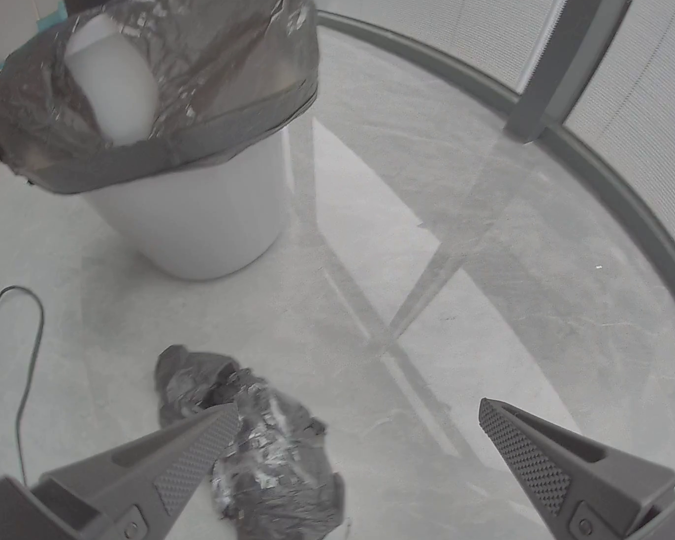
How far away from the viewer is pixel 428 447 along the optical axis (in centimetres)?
19.6

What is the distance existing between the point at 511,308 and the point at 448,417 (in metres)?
0.15

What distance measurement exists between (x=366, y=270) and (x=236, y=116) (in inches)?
8.05

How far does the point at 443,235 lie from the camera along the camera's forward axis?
0.32 metres

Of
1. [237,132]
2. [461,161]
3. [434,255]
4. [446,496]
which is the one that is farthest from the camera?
[461,161]

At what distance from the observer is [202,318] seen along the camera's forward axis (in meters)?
0.25

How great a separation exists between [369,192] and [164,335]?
0.31 m

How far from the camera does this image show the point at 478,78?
535 millimetres

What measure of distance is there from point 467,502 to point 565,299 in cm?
28.2

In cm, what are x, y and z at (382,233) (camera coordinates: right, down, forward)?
(5.7, -4.6, 31.4)

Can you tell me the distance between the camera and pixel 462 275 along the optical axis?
0.938 feet

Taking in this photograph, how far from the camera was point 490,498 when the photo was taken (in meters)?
0.17

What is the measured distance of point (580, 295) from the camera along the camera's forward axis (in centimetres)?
27.1

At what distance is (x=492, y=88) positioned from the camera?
1.689 feet

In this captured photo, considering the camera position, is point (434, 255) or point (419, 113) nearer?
point (434, 255)

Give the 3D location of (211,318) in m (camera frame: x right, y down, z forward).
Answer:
(-0.134, 0.051, 0.254)

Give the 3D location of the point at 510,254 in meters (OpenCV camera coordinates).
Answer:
(0.236, -0.022, 0.303)

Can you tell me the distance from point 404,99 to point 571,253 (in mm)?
473

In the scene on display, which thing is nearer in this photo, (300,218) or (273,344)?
(273,344)

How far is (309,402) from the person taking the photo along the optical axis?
21.7 centimetres

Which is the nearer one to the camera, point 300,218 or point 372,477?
point 372,477

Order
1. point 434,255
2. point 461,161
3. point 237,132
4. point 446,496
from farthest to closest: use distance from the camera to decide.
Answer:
point 461,161 > point 434,255 > point 446,496 > point 237,132

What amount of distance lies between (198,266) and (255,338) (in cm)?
9.4
